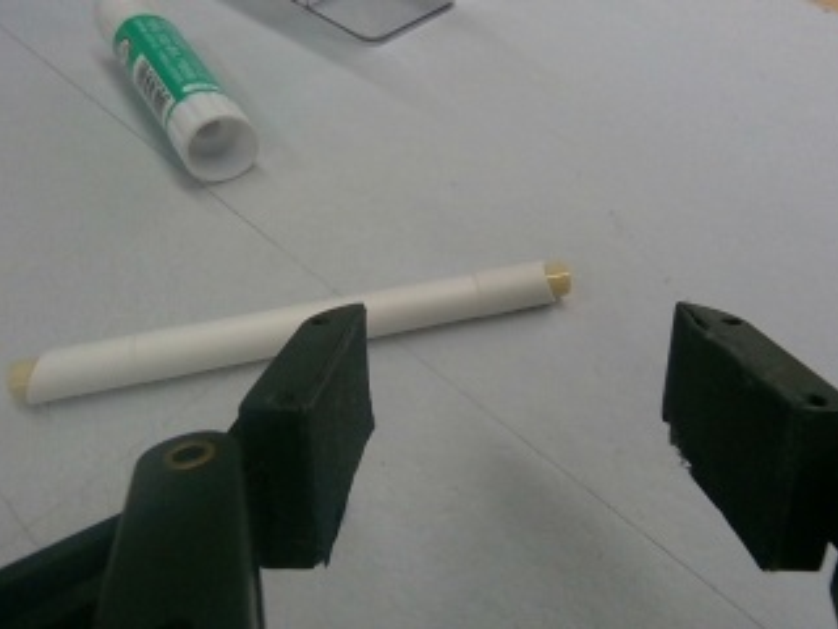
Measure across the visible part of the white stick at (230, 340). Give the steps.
Actual span ≈ 14.6 cm
Opposite edges: (8, 383), (569, 275)
Span in pixels = √((569 - 8)² + (383 - 275)²) = 571 px
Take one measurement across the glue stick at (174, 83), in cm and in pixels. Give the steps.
Actual span ≈ 2.2 cm
Opposite edges: (147, 101), (202, 66)
Span in pixels = √((202 - 147)² + (101 - 66)²) = 65 px
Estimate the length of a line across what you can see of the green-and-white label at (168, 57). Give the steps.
Actual span ≈ 2.1 cm
Opposite edges: (134, 79), (188, 46)
Span in pixels = √((188 - 134)² + (79 - 46)²) = 63 px
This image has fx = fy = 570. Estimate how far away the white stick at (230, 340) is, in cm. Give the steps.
Depth = focal length × actual span / span in pixels = 570 × 14.6 / 571 = 14.6 cm
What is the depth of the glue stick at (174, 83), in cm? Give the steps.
Depth = focal length × actual span / span in pixels = 570 × 2.2 / 65 = 19.3 cm
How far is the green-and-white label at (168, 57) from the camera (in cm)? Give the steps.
Depth = focal length × actual span / span in pixels = 570 × 2.1 / 63 = 19.0 cm
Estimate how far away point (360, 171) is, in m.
0.203
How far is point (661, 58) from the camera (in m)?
0.258
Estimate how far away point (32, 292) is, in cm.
16.4
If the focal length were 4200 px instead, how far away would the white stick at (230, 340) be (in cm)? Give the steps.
Depth = focal length × actual span / span in pixels = 4200 × 14.6 / 571 = 107.4 cm
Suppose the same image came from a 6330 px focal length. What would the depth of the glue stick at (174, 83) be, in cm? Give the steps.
Depth = focal length × actual span / span in pixels = 6330 × 2.2 / 65 = 214.2 cm
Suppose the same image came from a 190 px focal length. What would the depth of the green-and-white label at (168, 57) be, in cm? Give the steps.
Depth = focal length × actual span / span in pixels = 190 × 2.1 / 63 = 6.3 cm
